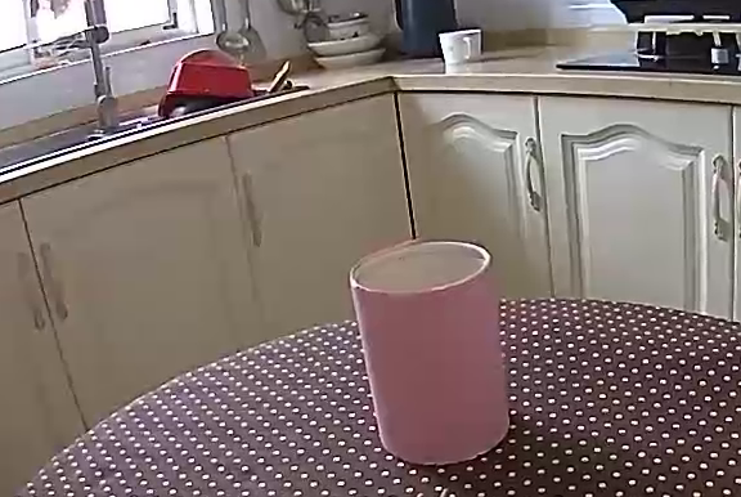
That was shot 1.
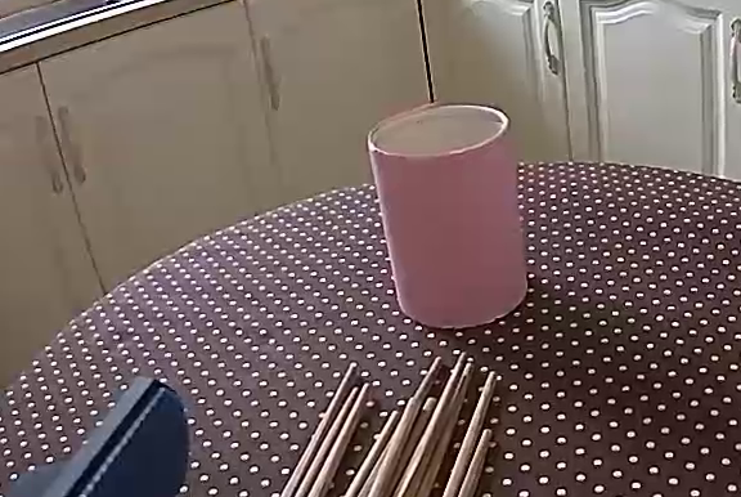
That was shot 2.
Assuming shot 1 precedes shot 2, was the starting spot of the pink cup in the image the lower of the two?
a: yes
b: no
a
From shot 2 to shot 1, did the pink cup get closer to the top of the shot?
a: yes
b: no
b
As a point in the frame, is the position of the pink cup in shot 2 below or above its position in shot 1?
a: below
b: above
b
